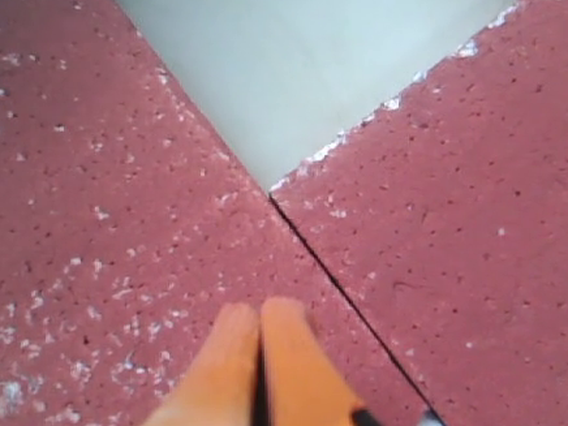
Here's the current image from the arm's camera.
Measured from the camera, the point at x=110, y=215 is 0.188 meters away.
The camera's distance to the point at x=547, y=129 comes out to 0.189 meters.
Between the point at x=425, y=375 and the point at x=265, y=94, the one that comes first in depth is the point at x=425, y=375.
Seen from the camera, the point at x=78, y=255 lies at a depth of 0.187 meters.
